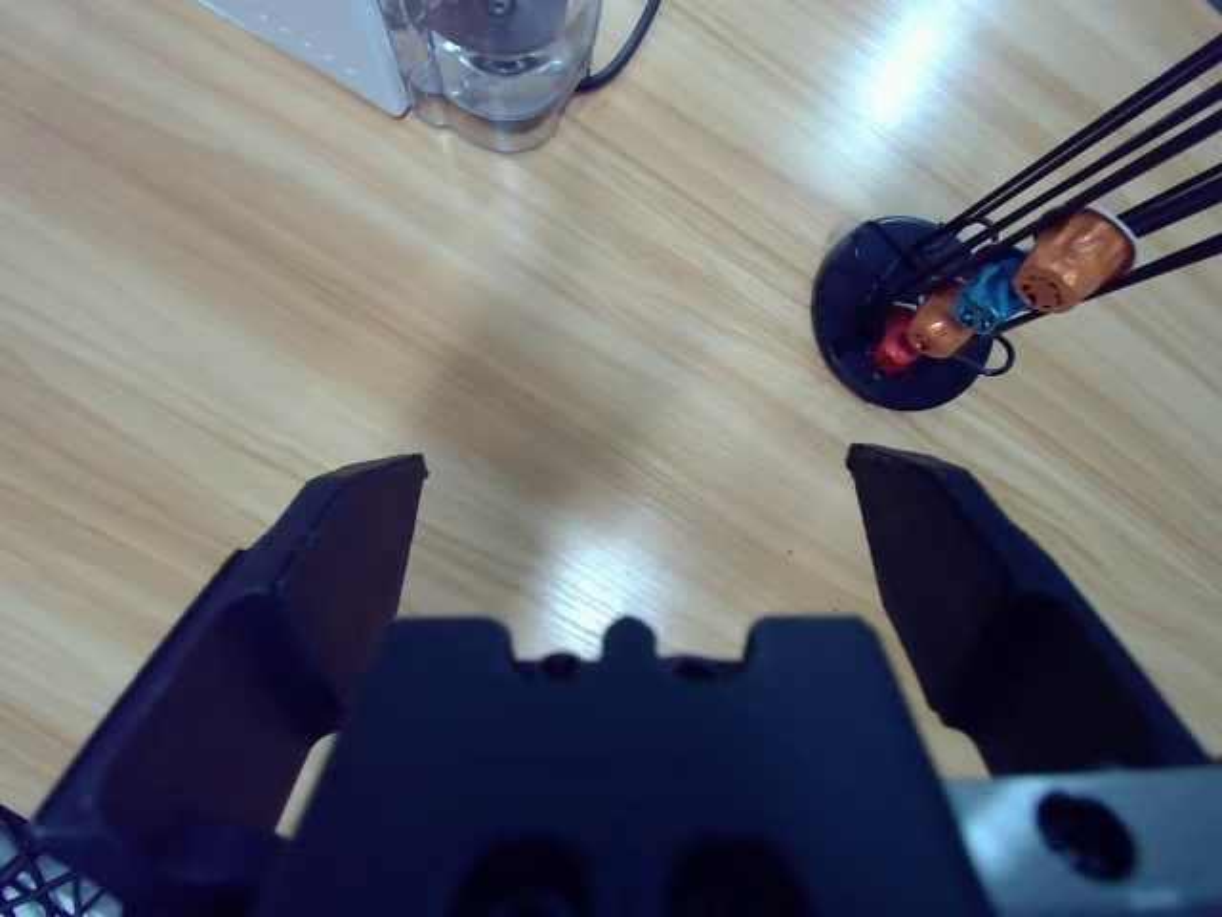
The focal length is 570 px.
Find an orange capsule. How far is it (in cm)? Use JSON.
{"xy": [1089, 249], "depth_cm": 19.3}
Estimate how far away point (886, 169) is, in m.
0.329
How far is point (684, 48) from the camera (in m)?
0.312
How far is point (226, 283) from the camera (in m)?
0.270
